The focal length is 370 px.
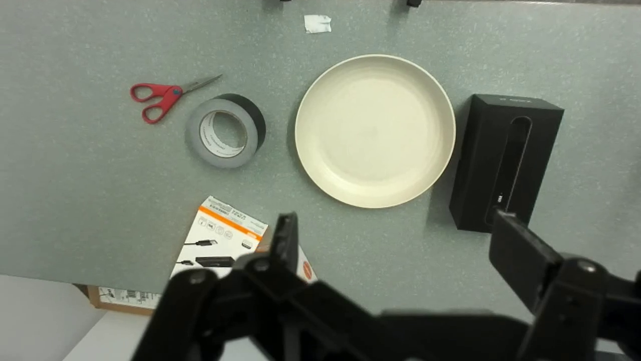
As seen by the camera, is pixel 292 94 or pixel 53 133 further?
pixel 53 133

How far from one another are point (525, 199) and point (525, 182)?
0.03 meters

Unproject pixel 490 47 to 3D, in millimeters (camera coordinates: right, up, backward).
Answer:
(248, 199, -544)

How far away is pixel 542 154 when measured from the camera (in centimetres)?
50.9

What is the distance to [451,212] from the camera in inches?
24.48

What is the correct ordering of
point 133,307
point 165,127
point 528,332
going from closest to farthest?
1. point 528,332
2. point 165,127
3. point 133,307

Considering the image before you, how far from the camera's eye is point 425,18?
0.54m

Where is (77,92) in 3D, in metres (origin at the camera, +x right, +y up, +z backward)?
(-0.437, 0.160, -0.658)

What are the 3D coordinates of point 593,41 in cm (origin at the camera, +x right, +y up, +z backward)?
(38.7, 20.0, -52.5)

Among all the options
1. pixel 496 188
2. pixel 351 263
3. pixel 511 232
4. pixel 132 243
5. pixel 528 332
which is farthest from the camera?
pixel 132 243

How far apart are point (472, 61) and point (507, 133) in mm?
127

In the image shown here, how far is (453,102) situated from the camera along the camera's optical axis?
1.897 ft

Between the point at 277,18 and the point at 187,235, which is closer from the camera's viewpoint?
the point at 277,18

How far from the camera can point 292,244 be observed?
137mm

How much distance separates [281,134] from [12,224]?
2.105 ft

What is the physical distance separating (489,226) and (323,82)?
0.34 metres

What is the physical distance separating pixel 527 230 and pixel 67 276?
3.195 ft

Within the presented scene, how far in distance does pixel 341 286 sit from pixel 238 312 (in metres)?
0.65

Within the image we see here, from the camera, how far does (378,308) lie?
752 mm

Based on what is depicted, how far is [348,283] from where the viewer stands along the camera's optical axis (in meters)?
0.74

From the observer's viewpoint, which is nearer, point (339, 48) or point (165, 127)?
point (339, 48)

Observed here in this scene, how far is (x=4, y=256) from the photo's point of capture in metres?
0.83

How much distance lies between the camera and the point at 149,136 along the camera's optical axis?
0.67 meters
